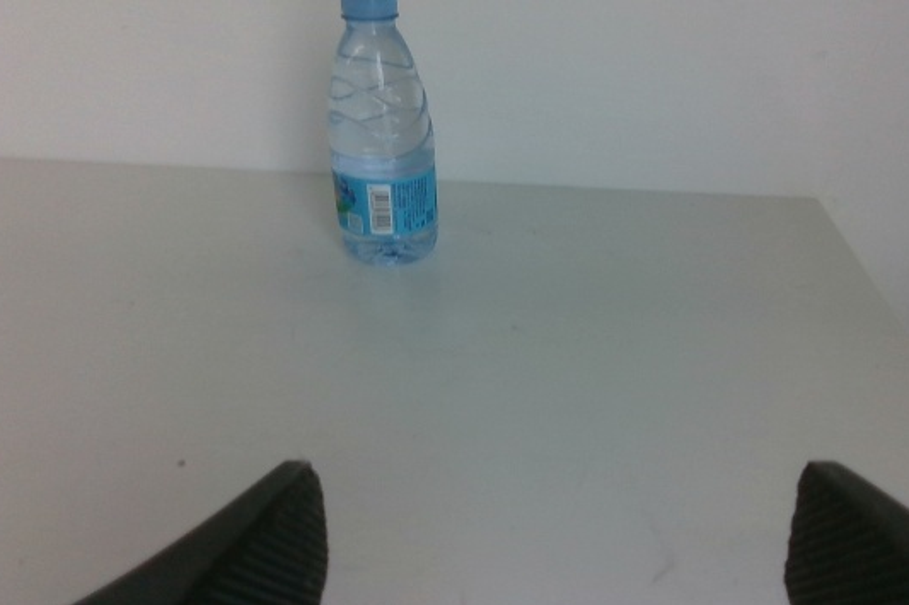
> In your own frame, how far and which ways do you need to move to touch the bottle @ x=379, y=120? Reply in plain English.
Measured from the fingertips in the gripper frame, the bottle @ x=379, y=120 lies 4 in to the left, 1 in up and 15 in forward.
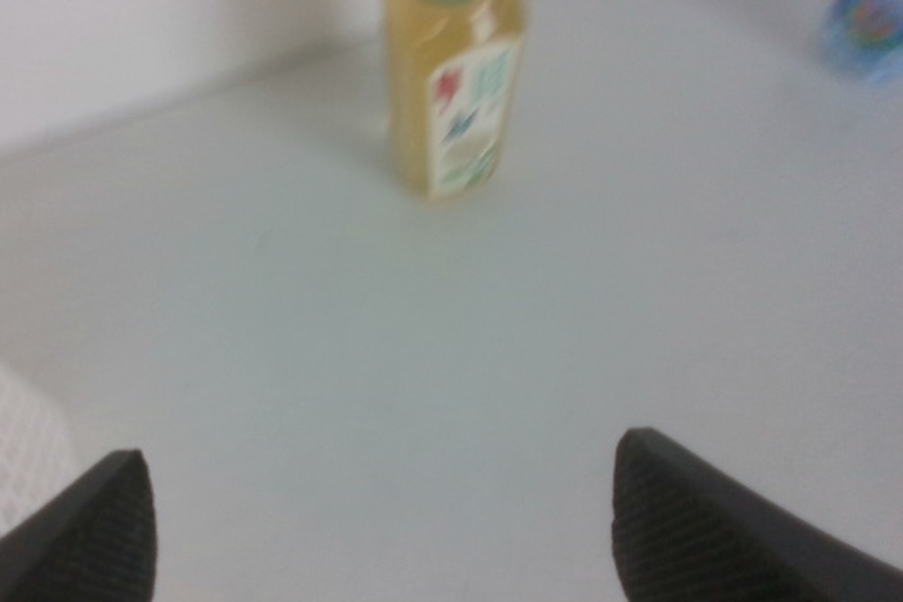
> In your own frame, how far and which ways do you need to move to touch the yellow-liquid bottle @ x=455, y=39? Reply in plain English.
Measured from the fingertips in the gripper frame, the yellow-liquid bottle @ x=455, y=39 lies 1 in to the right, 2 in up and 11 in forward.
